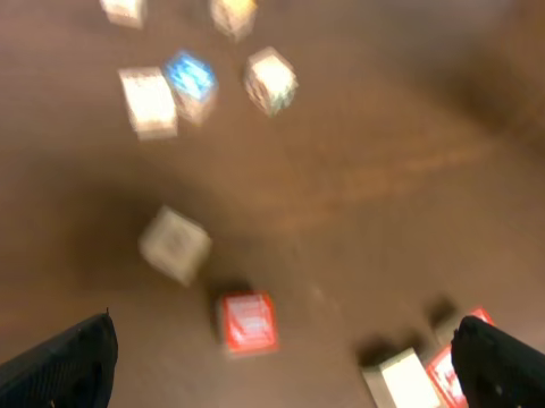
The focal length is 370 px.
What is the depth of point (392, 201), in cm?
33.7
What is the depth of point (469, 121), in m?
0.418
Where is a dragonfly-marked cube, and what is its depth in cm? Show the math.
Pixel: (190, 75)
Edge pixels: (175, 93), (215, 78)
Span in the image = sqrt((215 - 175)**2 + (93 - 78)**2) = 43 px
Physical span ~ 3.5 cm
Depth = focal length * physical span / span in the image = 370 * 3.5 / 43 = 30.1 cm
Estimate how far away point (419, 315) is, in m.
0.295
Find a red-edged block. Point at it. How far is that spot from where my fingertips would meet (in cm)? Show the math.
Where the fingertips would meet: at (281, 335), depth ~ 9.5 cm
Red-edged block: at (249, 316), depth ~ 22.8 cm
Forward = object depth - fingertip depth = 22.8 - 9.5 = 13.3 cm
Right of the fingertips ~ -2.1 cm
Down from the fingertips ~ 3.6 cm
Straight-line distance = sqrt(forward**2 + right**2 + down**2) = sqrt(13.3**2 + (-2.1)**2 + 3.6**2) = 13.9 cm
